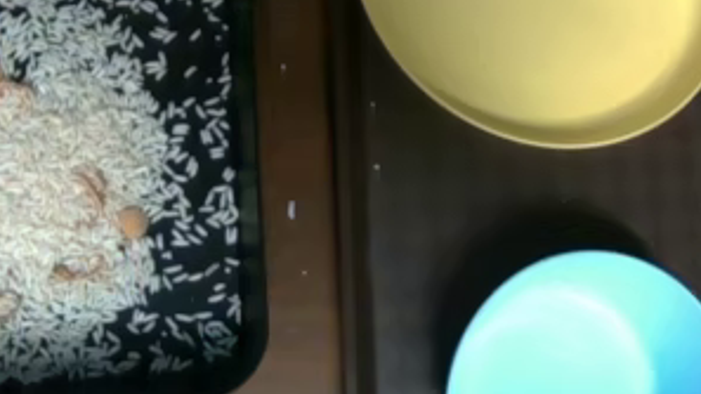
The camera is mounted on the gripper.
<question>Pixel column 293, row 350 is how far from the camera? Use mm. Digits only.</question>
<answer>317</answer>
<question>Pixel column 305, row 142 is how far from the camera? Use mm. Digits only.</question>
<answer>331</answer>
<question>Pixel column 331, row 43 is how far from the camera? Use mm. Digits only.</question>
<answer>339</answer>
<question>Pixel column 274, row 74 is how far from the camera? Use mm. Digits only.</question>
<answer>333</answer>
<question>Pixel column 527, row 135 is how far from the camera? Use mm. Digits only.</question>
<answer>333</answer>
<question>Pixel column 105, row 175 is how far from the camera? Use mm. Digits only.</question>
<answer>315</answer>
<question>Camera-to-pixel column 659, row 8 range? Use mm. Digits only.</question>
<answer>359</answer>
